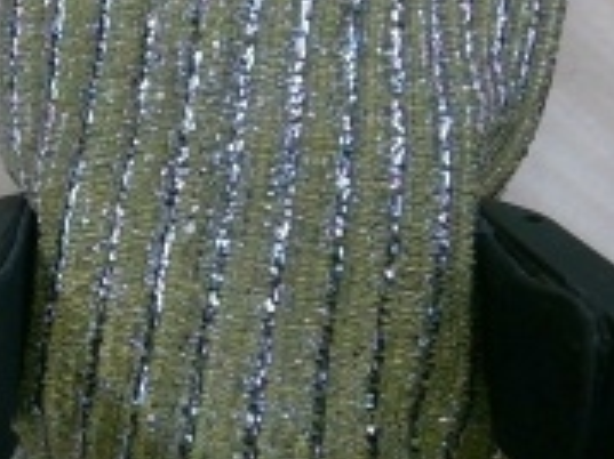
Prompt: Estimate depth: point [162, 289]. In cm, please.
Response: Estimated at 8.1 centimeters.

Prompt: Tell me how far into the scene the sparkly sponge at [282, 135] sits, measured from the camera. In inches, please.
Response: The depth is 3.3 inches.

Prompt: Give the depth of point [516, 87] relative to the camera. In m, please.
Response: Around 0.097 meters.

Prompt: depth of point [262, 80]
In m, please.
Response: 0.083 meters, roughly.

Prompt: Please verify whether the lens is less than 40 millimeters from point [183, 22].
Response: No.

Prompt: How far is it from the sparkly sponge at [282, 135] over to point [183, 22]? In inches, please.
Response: ~0.7 inches

